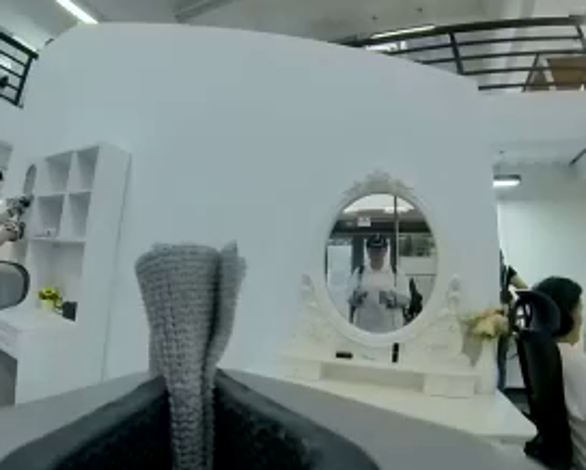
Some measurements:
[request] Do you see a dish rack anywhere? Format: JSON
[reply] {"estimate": false}
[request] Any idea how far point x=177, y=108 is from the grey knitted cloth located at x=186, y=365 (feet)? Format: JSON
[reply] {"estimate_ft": 6.7}
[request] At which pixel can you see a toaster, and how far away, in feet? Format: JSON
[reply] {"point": null, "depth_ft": null}
